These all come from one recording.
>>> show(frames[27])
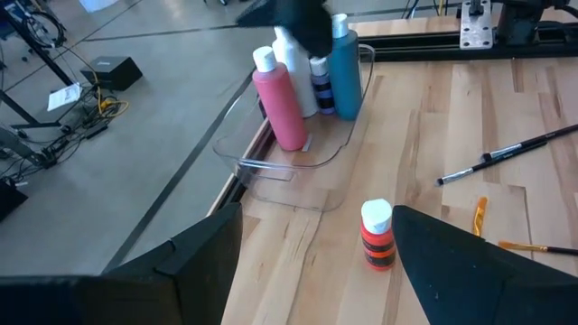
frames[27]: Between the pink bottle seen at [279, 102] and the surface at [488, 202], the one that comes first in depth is the surface at [488, 202].
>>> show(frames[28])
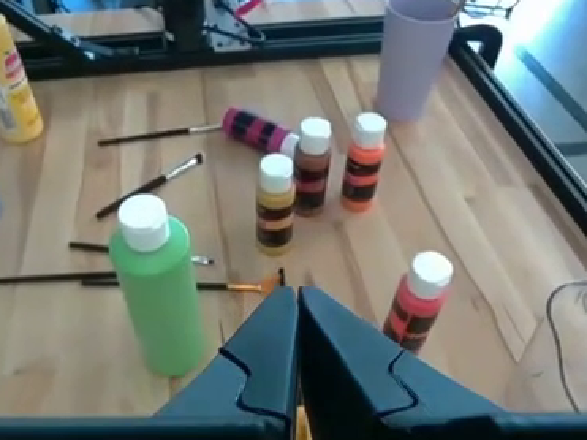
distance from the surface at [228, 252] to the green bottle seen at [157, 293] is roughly 0.170 m
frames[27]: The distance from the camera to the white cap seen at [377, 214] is 0.262 m.
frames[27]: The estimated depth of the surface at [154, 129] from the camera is 2.272 m.
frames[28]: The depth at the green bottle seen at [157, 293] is 0.311 m.
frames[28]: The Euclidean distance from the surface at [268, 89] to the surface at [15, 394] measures 0.453 m.
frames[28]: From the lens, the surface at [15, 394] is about 0.374 m away.
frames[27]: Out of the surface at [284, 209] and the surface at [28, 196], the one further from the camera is the surface at [28, 196].
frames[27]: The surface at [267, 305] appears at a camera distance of 0.331 m.
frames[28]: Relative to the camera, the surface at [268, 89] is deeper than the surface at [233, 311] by 0.226 m.
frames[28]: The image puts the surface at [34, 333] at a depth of 0.410 m.
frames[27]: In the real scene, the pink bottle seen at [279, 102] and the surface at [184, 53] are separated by 3.128 m, point to point.
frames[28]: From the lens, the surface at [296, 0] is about 0.827 m away.
